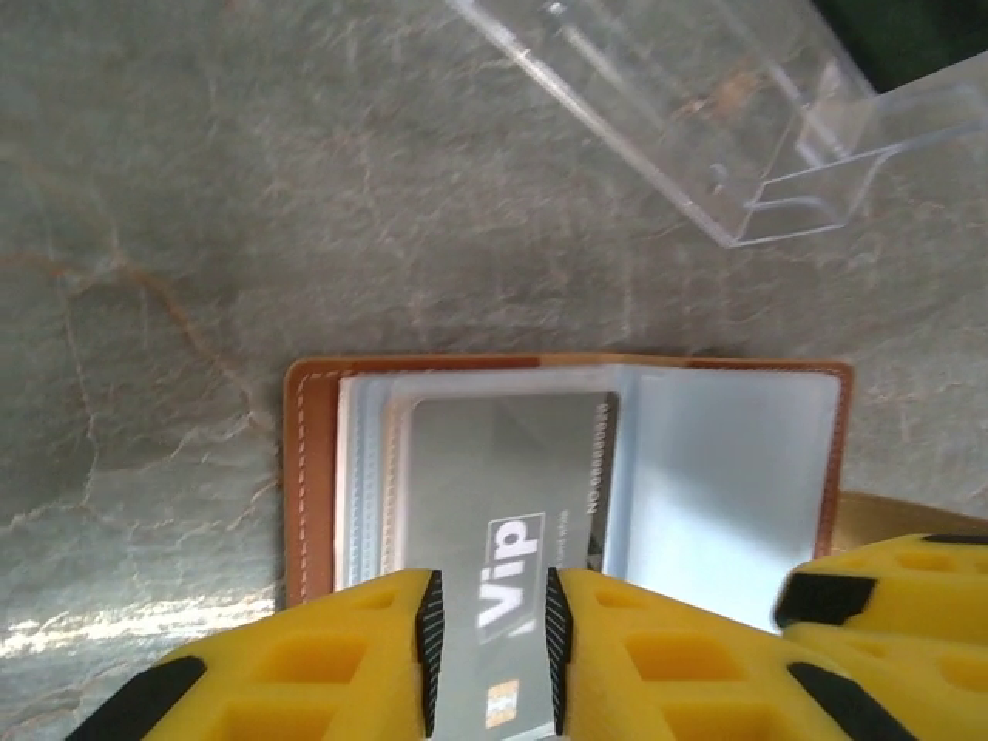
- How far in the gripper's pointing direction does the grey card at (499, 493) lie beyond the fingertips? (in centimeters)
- 4.1 cm
